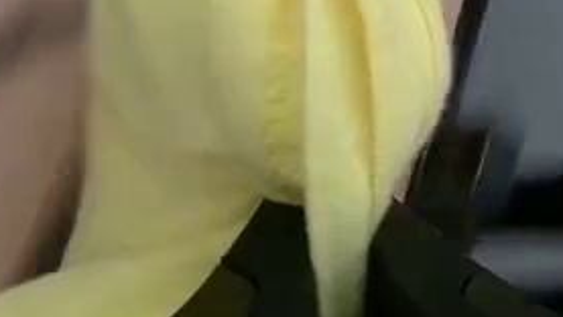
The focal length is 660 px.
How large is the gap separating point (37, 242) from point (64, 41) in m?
0.085

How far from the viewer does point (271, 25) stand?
9.4 centimetres

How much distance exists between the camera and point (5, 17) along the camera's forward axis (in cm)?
26.6

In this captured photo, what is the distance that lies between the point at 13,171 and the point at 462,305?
0.240m

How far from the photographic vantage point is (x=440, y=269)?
0.076 meters

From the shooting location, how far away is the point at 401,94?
0.308 feet

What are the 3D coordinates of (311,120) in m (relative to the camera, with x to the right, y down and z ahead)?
(0.004, -0.005, 0.090)

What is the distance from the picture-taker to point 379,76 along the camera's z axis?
0.093 metres

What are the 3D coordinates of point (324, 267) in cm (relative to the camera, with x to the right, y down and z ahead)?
(0.5, 1.3, 8.0)

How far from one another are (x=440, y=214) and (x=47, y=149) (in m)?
0.220

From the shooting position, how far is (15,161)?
27.1 cm

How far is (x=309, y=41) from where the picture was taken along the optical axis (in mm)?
92

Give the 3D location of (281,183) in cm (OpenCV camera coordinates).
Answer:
(0.0, 0.3, 9.5)

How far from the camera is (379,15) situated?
0.094 metres

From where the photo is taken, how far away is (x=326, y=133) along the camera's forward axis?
0.090 meters

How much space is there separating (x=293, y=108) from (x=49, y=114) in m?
0.209
